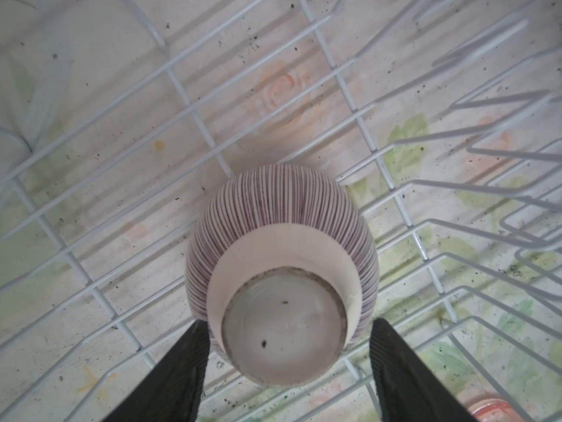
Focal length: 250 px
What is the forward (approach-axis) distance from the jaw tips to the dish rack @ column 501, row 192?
about 10.0 cm
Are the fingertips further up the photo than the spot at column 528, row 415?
yes
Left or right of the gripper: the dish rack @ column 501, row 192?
right
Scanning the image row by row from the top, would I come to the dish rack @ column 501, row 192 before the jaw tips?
yes
